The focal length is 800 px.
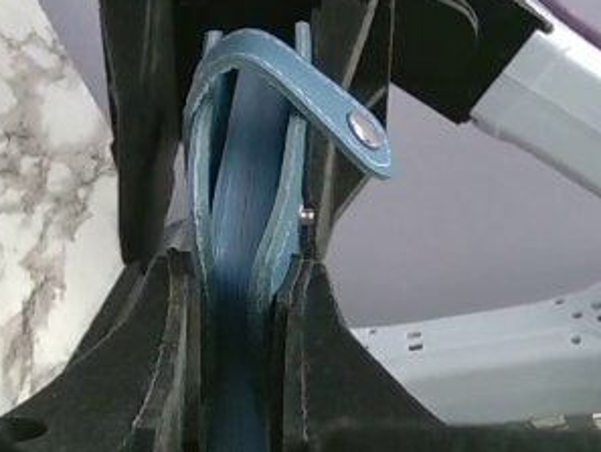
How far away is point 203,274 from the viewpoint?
5.33 inches

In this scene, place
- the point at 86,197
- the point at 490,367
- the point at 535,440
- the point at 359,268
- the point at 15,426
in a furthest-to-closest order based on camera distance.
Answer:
the point at 359,268, the point at 86,197, the point at 490,367, the point at 15,426, the point at 535,440

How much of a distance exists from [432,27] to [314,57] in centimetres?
10.8

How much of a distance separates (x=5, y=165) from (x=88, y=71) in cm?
19.7

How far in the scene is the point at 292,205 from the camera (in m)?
0.143

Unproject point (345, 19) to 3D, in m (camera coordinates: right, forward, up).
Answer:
(0.012, 0.213, 0.056)

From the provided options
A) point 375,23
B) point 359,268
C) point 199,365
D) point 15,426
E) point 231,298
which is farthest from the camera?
point 359,268

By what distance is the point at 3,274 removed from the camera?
0.484 metres

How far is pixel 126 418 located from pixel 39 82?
0.581 meters

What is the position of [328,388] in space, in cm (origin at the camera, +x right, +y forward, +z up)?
(0.3, 8.8, -1.8)

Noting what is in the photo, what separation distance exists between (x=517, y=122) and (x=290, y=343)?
10.43 inches

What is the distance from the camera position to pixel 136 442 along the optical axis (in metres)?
0.071

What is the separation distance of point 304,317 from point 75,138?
55.7 centimetres

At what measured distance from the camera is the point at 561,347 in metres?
0.422

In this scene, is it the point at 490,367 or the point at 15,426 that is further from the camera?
the point at 490,367

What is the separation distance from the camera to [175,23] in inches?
9.16

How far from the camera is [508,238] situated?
0.741 metres

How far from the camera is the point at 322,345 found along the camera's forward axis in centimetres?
10.2

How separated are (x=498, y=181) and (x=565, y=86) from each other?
38.9 centimetres

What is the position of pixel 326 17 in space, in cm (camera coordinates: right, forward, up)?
(0.7, 21.3, 5.7)

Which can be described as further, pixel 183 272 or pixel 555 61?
pixel 555 61

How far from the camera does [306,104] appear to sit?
0.153m
